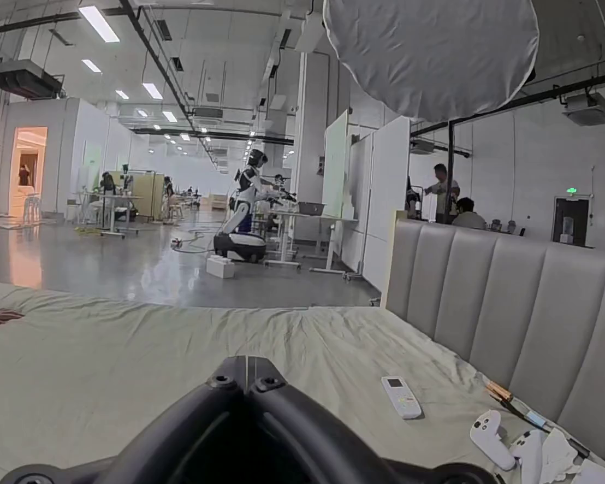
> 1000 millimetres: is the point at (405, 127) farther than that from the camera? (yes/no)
Yes.
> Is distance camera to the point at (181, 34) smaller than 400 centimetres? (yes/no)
No.
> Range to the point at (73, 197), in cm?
It's 560.3 centimetres away.
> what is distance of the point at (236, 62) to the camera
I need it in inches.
Roughly 265.4 inches.
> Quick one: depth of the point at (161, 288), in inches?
The camera is 105.0 inches from the point at (161, 288).
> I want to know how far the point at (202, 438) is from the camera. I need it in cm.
The camera is 6.4 centimetres from the point at (202, 438).
